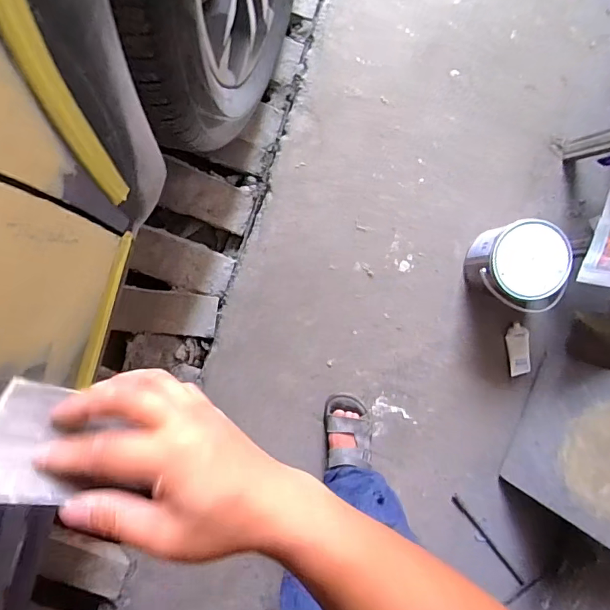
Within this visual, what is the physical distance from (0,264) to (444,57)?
3.202ft

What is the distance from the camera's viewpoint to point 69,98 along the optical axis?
36.2cm

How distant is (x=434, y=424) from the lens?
3.378ft

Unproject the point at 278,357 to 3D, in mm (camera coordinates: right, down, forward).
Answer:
(-63, 123, 1029)

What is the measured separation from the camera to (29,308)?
41.3 centimetres

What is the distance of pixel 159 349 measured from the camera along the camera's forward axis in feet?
3.521

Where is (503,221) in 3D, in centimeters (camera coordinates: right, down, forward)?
(44.9, -18.9, 98.9)

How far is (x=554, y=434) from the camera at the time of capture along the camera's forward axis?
92.8 centimetres

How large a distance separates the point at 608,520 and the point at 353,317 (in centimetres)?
63.4

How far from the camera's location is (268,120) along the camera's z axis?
1046 mm

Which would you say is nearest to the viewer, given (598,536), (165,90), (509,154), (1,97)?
(1,97)

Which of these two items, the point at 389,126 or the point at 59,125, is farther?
the point at 389,126

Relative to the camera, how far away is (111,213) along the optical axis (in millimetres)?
534

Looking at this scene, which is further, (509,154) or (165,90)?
(509,154)

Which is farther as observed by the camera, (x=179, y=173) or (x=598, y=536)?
(x=179, y=173)

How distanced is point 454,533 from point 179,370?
2.490 feet

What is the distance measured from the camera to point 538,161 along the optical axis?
3.181ft

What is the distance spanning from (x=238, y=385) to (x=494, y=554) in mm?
734

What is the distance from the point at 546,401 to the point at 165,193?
1.005 m

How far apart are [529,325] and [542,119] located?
0.453m

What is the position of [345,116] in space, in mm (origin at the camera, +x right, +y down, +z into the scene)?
(91, -425, 1003)

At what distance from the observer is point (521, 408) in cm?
98.7

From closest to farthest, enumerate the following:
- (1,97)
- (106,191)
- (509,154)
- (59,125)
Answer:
1. (1,97)
2. (59,125)
3. (106,191)
4. (509,154)
